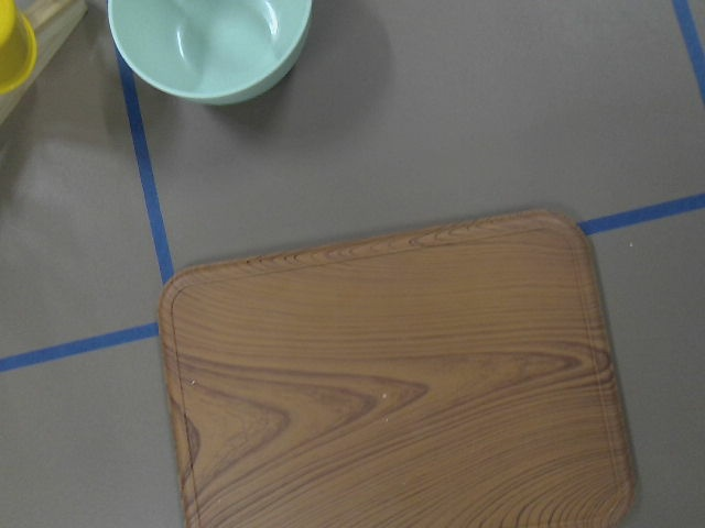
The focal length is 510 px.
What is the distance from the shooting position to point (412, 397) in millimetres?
347

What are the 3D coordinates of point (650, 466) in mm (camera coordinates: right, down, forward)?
(195, 131, 334)

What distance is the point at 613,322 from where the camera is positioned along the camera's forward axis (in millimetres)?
344

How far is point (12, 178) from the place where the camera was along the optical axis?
1.290 feet

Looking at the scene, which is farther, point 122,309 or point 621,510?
point 122,309

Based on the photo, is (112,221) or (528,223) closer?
(528,223)

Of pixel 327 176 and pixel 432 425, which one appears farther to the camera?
pixel 327 176

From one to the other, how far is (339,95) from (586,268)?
212mm

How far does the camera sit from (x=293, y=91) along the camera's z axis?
0.377 meters

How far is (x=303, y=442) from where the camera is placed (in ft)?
1.152

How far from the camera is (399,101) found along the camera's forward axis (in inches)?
14.54

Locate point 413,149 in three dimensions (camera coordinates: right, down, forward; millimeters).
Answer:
(43, -84, 366)

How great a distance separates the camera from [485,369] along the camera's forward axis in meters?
0.344

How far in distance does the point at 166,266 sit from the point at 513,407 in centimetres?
26.4

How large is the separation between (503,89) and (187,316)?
0.276m

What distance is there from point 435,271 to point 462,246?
0.97 inches

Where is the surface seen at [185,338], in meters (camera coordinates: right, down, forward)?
(-0.119, 0.051, 0.363)

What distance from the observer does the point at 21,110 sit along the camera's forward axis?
39.6 centimetres

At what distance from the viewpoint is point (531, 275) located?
1.137 feet

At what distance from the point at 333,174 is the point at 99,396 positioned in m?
0.235

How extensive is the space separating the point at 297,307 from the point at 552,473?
20.2 centimetres
